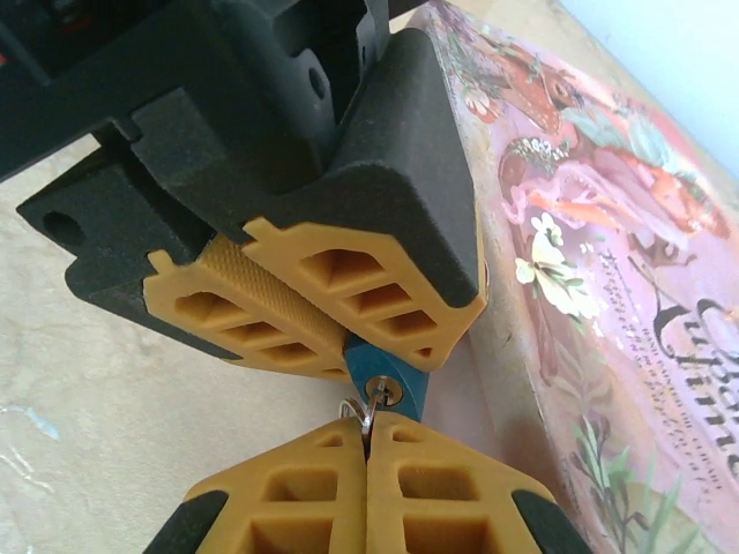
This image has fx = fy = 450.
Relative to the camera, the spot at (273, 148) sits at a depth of 4.5 centimetres.
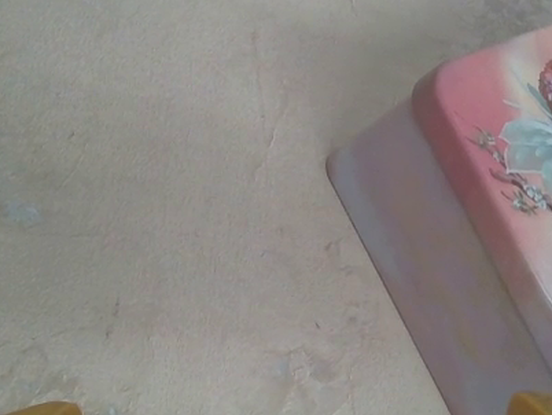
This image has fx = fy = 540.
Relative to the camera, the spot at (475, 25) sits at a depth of 35.7 centimetres.
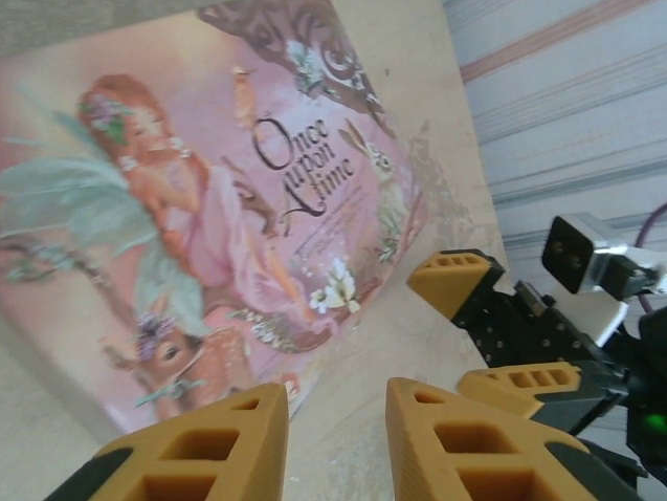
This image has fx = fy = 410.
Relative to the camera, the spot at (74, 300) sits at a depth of 13.2 centimetres.
